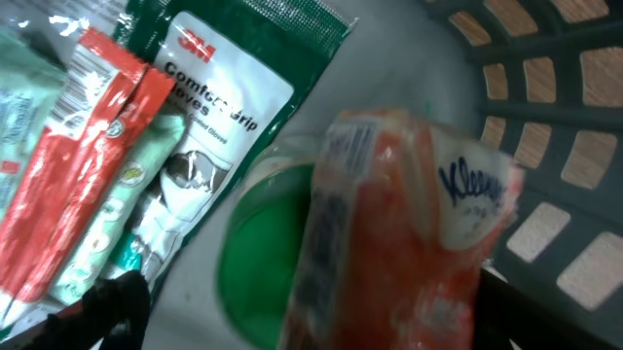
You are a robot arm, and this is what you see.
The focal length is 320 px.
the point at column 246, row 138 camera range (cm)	15.3
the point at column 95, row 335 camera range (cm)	6.6
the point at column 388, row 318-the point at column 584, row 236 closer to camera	point at column 388, row 318
